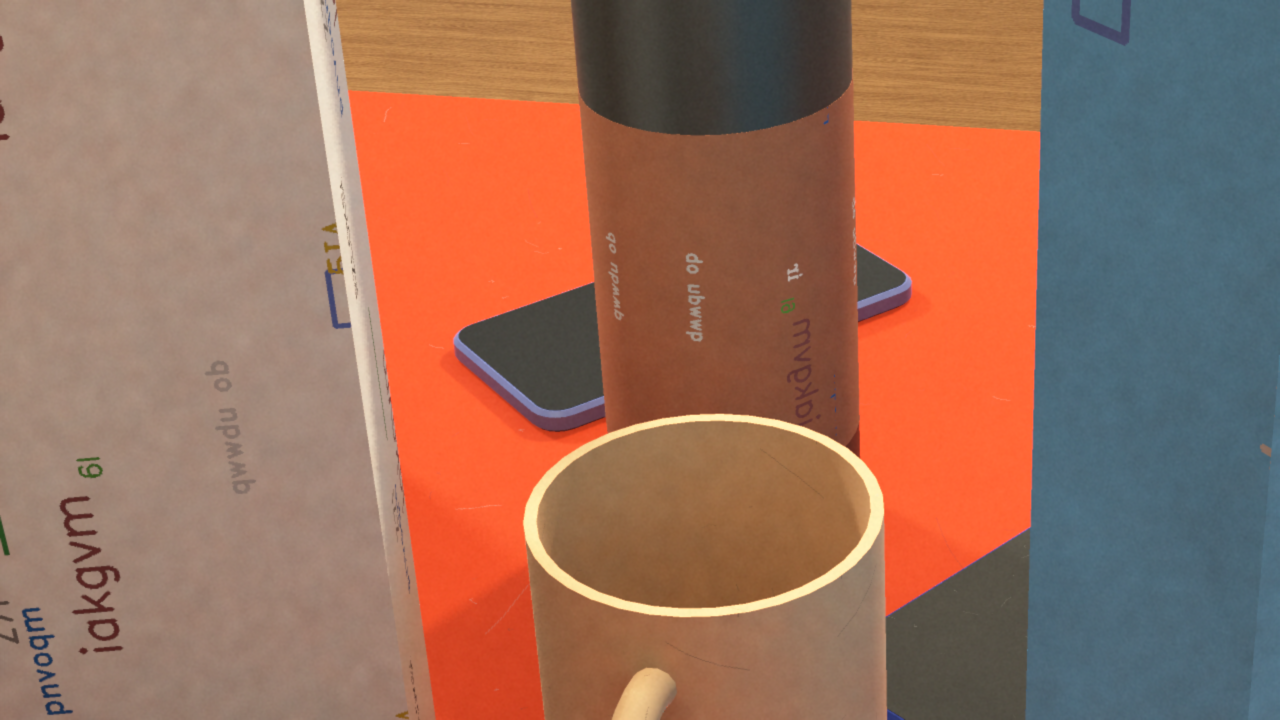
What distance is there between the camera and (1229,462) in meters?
0.35

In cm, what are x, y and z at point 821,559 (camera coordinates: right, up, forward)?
(4.5, -5.0, 57.2)

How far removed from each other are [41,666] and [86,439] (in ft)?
0.21

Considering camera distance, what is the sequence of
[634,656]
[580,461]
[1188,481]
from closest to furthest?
1. [1188,481]
2. [634,656]
3. [580,461]

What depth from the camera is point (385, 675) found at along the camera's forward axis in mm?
538

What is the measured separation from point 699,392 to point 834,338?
0.137ft

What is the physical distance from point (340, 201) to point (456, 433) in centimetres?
28.2

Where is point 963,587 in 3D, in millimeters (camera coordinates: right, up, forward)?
(93, -65, 659)

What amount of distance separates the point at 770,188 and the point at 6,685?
9.14 inches

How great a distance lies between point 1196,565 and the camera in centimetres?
36.8

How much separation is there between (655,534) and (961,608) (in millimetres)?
115

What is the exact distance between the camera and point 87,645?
1.737ft

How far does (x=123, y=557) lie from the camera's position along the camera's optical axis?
518 mm

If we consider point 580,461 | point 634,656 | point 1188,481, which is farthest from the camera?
point 580,461

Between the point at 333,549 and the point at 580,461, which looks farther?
the point at 580,461

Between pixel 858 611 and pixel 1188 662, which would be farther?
pixel 858 611

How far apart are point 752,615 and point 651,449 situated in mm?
81

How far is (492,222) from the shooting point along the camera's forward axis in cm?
90.1

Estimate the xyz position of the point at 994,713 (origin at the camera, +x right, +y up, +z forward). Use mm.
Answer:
(94, -94, 609)

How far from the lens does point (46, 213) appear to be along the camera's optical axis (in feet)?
1.56

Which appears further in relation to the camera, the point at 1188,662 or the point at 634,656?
the point at 634,656

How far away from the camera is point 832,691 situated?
1.703ft

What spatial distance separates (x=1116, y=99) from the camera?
0.35 metres
